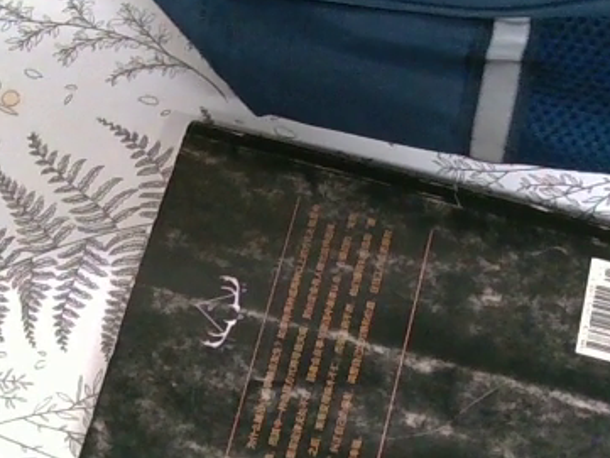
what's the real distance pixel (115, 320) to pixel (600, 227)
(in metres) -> 0.196 m.
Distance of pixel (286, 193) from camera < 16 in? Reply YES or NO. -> YES.
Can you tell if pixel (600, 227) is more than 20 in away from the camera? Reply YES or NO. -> NO.
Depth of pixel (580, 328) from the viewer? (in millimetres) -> 244 mm.
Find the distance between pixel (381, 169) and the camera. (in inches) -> 10.4 in.
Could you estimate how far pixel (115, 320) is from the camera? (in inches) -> 10.3 in.
